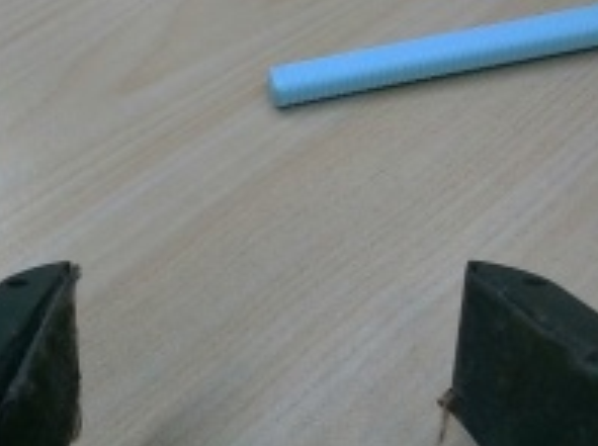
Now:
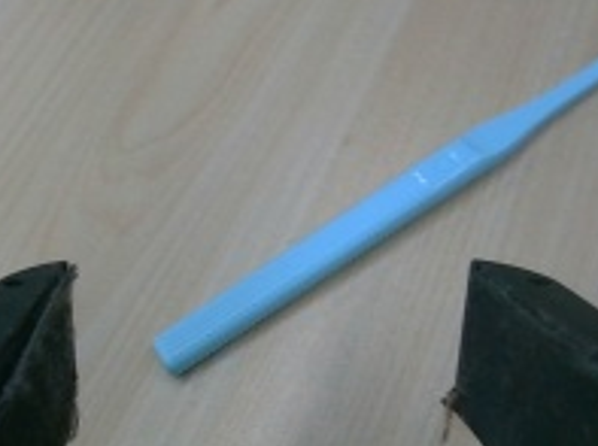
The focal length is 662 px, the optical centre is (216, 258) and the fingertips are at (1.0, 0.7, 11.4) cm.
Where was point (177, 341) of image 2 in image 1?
[297, 74]
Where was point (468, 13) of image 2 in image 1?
out of view
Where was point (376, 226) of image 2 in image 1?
[537, 41]
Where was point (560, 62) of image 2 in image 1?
out of view
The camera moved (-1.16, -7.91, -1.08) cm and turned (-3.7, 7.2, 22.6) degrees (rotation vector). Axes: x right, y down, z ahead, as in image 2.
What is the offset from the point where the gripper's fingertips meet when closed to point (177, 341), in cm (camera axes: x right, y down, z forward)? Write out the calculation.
Match in image 1: (297, 74)
Lens distortion: small
Corrected for the turn = (297, 74) rotated by (3.7, -7.2, -22.6) degrees = (130, 27)
Disparity in y = 27 - 341 = -314 px
Pixels from centre = 27 - 258 = -231 px
Depth = (focal length × move down - pixels from centre × move ahead) / disparity = (662 × (-7.91) - (-231) × (-1.08)) / (-314) = (-5236.42 - 249.48) / (-314) = -5485.9 / (-314) = 17.5 cm
Right of the camera = (x - centre x) × depth / focal length = (177 - 216) × 17.5 / 662 = -1.0 cm
Down from the camera = (y - centre y) × depth / focal length = (341 - 258) × 17.5 / 662 = 2.2 cm
From the fingertips = (right, down, depth) - fingertips = (-1.0, 2.2, 17.5) - (1.0, 0.7, 11.4) = (-2.0, 1.5, 6.1) cm
If I closed now, would that point be between the fingertips? no
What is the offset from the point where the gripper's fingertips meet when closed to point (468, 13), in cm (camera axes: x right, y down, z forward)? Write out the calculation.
Match in image 1: out of view, so can't triangulate
Depth by eye ≈ 21.1 cm
Right of the camera = (x - centre x) × depth / focal length = (468 - 216) × 21.1 / 662 = 8.0 cm
Down from the camera = (y - centre y) × depth / focal length = (13 - 258) × 21.1 / 662 = -7.8 cm
From the fingertips = (right, down, depth) - fingertips = (8.0, -7.8, 21.1) - (1.0, 0.7, 11.4) = (7.0, -8.5, 9.7) cm
If I closed now, would that point be between the fingertips? no
